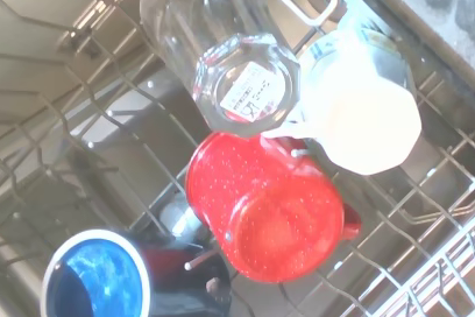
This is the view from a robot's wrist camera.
<question>Looking at the red mug at 277,217, how wide is it?
A: 4.5 cm
B: 7.5 cm</question>
<answer>B</answer>
<question>Along its longest axis, how long is the red mug at 277,217?
A: 18.3 cm
B: 11.4 cm
C: 29.2 cm
D: 7.2 cm</question>
<answer>B</answer>
<question>How far is the blue mug at 120,301 from where the picture was taken?
A: 89.0 cm
B: 43.3 cm</question>
<answer>B</answer>
